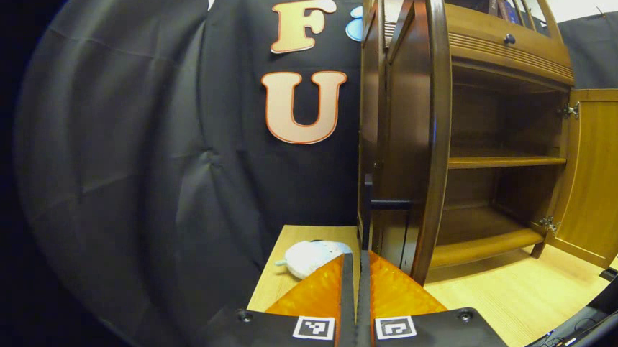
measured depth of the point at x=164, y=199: 68 centimetres
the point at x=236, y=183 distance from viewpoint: 94 centimetres
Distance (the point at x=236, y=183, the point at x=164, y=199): 33 centimetres
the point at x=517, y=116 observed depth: 53 centimetres
